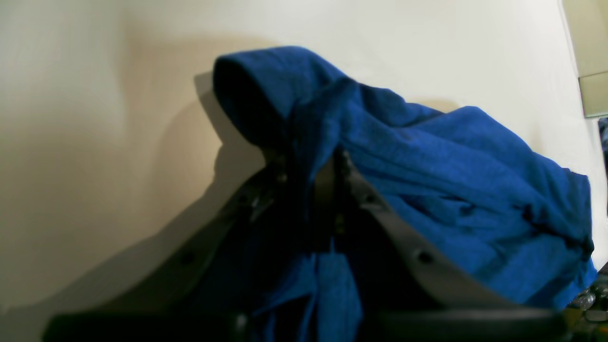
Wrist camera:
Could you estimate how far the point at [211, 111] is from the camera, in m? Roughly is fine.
0.12 m
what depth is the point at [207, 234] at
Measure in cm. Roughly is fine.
7 cm
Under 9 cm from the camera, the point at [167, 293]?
yep
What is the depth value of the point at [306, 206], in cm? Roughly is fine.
10 cm
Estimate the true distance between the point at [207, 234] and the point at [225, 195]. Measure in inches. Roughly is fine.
2 in
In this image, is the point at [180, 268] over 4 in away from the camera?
nope
